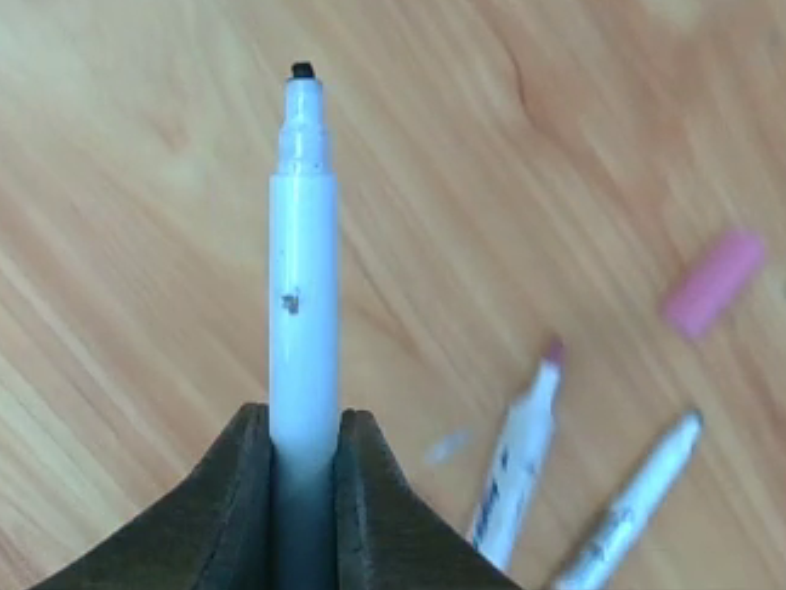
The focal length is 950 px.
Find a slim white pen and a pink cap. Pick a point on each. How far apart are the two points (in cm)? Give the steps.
Slim white pen: at (304, 231), depth ≈ 12.3 cm
Pink cap: at (736, 258), depth ≈ 24.5 cm
Offset across the image ≈ 10.7 cm
Depth offset = 24.5 − 12.3 = 12.2 cm
Straight-line distance = √(offset across the image² + depth offset²) = √(10.7² + 12.2²) = 16.2 cm
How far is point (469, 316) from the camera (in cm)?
25.0
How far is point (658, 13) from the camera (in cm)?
24.2
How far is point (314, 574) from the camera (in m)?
0.121
